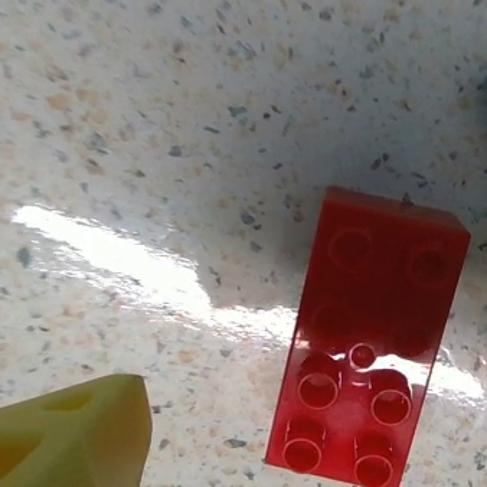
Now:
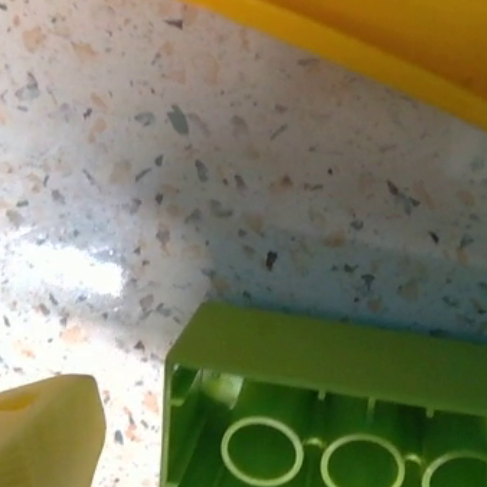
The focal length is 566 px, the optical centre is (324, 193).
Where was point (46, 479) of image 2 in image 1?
on the gripper
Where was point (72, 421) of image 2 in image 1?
on the gripper
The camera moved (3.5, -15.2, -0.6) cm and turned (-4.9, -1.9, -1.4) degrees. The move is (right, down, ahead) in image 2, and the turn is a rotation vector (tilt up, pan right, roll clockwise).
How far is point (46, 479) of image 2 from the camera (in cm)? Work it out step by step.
In image 1: it moves with the camera, so can't triangulate
Depth by eye ~ 7.6 cm
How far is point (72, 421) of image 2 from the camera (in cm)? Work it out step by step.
In image 1: it moves with the camera, so can't triangulate
Depth by eye ~ 8.3 cm
